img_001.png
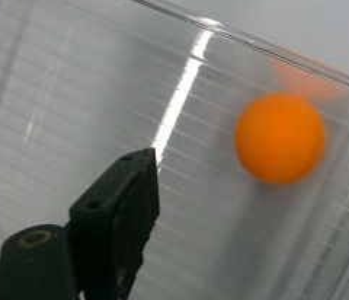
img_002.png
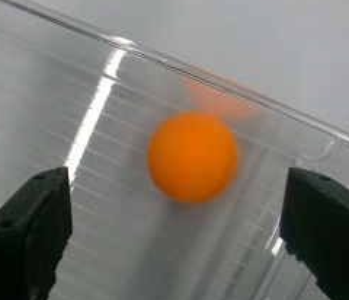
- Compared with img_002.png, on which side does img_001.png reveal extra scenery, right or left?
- Left
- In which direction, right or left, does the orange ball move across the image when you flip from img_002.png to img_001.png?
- Right
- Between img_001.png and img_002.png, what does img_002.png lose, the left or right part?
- Left
